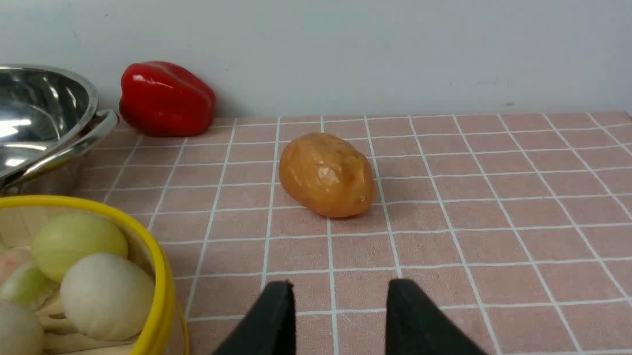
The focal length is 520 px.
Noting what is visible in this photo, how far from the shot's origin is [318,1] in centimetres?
53.4

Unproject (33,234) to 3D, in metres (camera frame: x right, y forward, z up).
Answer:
(-0.194, 0.363, -0.039)

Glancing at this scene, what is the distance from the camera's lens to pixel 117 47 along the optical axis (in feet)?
1.860

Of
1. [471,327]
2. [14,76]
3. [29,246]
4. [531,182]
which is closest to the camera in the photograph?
[471,327]

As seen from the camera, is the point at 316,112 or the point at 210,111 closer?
the point at 210,111

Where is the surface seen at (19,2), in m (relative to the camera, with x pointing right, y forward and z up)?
(-0.304, 0.544, 0.180)

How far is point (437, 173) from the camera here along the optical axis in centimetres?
47.7

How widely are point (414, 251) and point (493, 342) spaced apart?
0.301 feet

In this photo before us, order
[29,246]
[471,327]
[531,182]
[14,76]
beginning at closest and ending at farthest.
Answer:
[471,327] < [29,246] < [531,182] < [14,76]

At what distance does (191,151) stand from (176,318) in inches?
10.76

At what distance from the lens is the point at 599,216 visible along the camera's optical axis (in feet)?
1.359

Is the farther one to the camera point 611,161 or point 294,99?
point 294,99

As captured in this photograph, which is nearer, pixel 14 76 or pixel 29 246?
pixel 29 246

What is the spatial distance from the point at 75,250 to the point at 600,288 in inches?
13.30

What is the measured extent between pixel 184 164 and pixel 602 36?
446 millimetres

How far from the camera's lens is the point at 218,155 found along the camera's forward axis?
1.711ft

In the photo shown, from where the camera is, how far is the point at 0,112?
0.532 metres

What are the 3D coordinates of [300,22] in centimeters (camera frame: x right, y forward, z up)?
(-1.6, 54.6, 16.1)

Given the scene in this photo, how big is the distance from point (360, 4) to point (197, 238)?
291mm

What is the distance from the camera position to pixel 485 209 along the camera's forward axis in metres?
0.429

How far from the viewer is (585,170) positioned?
0.474 metres

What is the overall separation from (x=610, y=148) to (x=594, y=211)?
11.3cm

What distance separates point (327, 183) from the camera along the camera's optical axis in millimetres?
390
